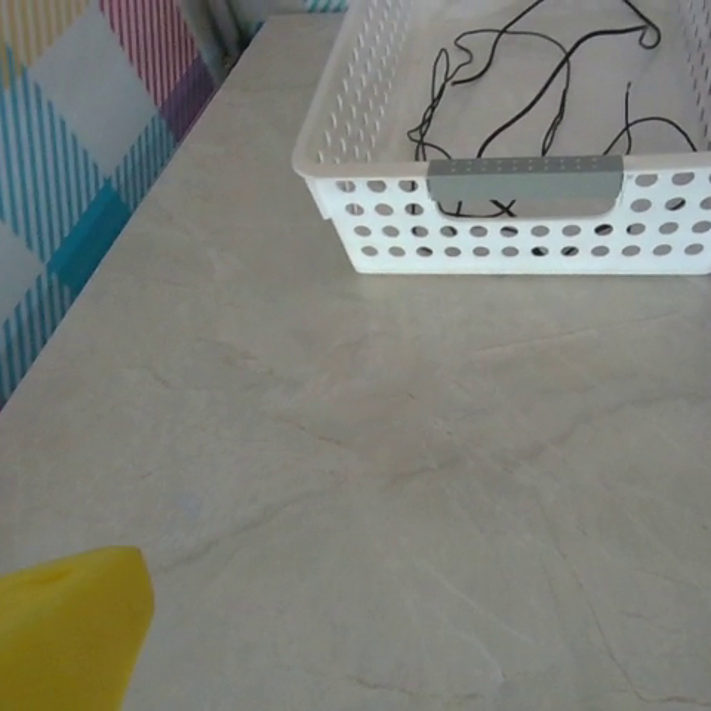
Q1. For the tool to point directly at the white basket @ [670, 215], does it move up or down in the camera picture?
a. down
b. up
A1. b.

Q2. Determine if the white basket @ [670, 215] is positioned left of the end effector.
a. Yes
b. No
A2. b.

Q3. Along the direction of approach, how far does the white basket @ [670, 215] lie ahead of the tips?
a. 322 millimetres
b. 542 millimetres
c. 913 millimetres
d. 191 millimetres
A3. d.

